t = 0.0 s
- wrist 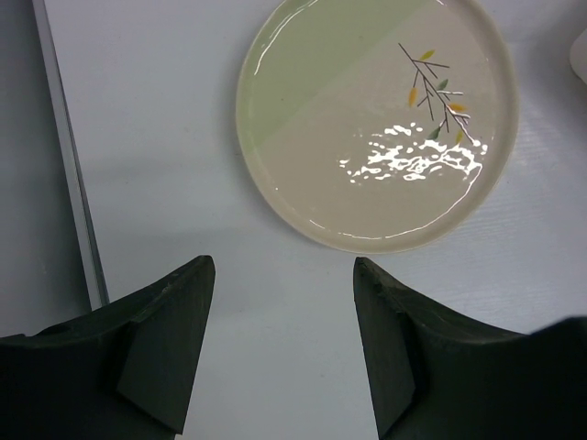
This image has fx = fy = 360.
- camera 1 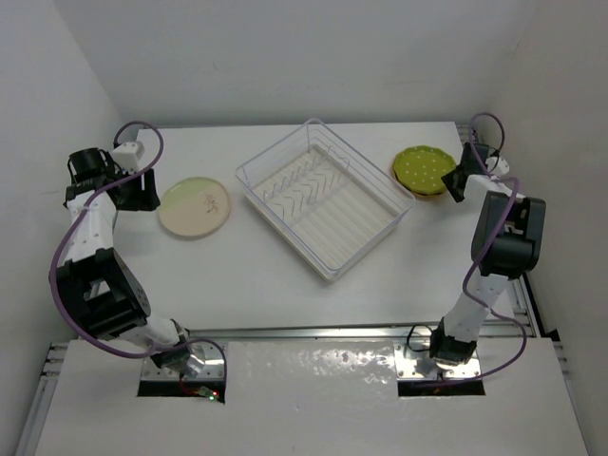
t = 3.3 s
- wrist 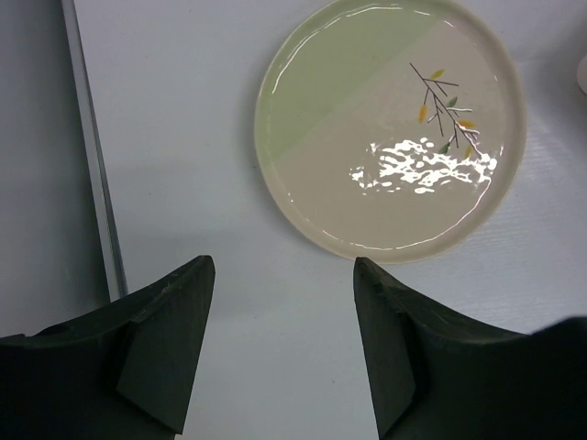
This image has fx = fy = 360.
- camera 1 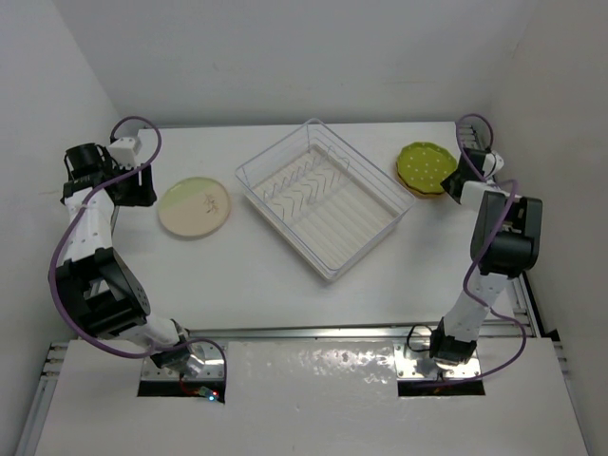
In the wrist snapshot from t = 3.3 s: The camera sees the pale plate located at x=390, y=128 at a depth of 0.280 m.
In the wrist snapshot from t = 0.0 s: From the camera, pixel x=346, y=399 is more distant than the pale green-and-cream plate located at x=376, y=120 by 0.052 m.
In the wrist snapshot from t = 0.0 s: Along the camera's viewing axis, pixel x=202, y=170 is 0.286 m out.
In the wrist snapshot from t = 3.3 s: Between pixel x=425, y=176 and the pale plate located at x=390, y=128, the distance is 0.047 m.
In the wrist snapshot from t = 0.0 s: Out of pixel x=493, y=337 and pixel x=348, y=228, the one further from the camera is pixel x=348, y=228.
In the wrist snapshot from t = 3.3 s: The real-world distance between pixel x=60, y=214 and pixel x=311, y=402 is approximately 0.281 m.
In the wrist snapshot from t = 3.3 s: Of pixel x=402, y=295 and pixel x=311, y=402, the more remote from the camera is pixel x=311, y=402.
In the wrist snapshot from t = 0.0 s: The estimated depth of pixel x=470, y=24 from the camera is 0.261 m.
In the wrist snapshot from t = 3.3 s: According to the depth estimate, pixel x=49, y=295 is 0.321 m from the camera.
